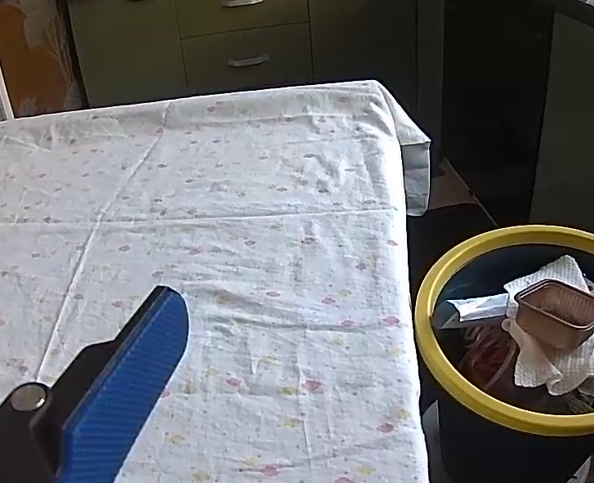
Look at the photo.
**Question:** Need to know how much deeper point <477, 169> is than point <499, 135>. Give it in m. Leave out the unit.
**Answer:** 0.2

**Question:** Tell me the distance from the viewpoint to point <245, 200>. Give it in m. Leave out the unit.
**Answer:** 0.5

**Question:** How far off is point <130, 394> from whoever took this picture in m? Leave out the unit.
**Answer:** 0.1

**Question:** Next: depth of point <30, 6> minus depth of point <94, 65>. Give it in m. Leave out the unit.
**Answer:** -0.4

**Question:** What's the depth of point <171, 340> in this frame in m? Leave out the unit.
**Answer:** 0.1

